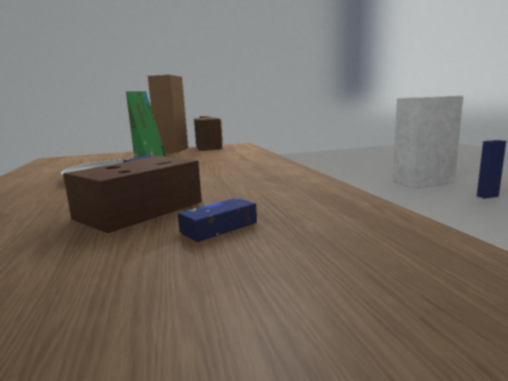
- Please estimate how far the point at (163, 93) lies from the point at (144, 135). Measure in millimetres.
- 165 mm.
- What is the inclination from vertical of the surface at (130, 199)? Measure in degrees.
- 0°.
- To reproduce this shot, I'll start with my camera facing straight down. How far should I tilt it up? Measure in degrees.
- 75°.
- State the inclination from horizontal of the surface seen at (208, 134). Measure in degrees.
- 90°.
